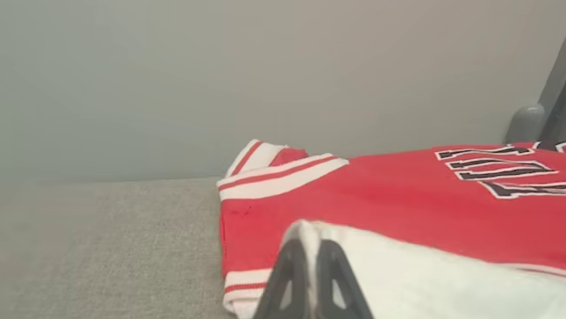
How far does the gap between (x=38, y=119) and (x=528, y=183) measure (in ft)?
1.568

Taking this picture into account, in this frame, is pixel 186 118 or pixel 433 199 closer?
pixel 433 199

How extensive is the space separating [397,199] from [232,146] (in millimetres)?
321

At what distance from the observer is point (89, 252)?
23.0cm

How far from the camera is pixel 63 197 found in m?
0.274

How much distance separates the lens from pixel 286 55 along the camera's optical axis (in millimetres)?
463

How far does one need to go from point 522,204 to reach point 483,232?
33 millimetres

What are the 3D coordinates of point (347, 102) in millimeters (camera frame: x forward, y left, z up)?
(498, -74, 64)

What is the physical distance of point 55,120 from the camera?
0.490m

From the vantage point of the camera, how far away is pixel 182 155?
526 mm

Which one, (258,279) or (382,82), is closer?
(258,279)

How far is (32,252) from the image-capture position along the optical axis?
9.23 inches

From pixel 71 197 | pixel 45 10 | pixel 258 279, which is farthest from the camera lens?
pixel 45 10

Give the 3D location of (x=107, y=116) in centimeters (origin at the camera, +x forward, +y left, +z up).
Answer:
(49.1, 18.7, 4.5)

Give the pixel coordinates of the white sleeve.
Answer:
[477, 317]

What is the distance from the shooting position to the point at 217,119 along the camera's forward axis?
0.501 meters

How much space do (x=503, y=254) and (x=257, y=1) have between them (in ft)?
1.085

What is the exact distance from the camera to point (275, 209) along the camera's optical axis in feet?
0.741
